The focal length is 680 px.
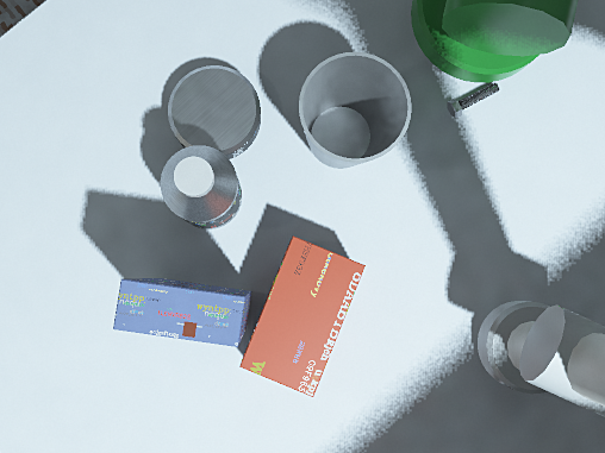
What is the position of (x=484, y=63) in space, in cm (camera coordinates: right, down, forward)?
(16.6, -15.0, 62.6)

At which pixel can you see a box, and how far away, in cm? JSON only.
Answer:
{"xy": [182, 310], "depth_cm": 46.2}

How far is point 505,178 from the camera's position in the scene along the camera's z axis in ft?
2.148

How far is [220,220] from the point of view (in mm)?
585

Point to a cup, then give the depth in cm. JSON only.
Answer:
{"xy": [354, 109], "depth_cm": 64.8}

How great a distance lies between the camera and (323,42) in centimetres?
65.6

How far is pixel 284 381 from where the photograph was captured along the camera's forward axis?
0.557 meters

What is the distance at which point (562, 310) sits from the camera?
19.82 inches

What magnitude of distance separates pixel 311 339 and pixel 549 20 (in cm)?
31.1

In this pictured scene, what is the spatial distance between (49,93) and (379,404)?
16.95 inches

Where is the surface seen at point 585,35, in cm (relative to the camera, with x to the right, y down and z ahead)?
(27.6, -18.7, 66.9)

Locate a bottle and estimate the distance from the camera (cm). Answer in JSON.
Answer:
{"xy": [201, 187], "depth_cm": 50.8}

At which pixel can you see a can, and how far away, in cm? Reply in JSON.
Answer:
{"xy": [214, 109], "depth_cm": 61.1}

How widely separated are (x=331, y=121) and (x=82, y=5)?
0.880 ft

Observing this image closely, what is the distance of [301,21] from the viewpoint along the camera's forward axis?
0.657 m

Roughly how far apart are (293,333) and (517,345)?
0.628 feet

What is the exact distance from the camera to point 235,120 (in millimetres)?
611

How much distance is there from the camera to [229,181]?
541mm
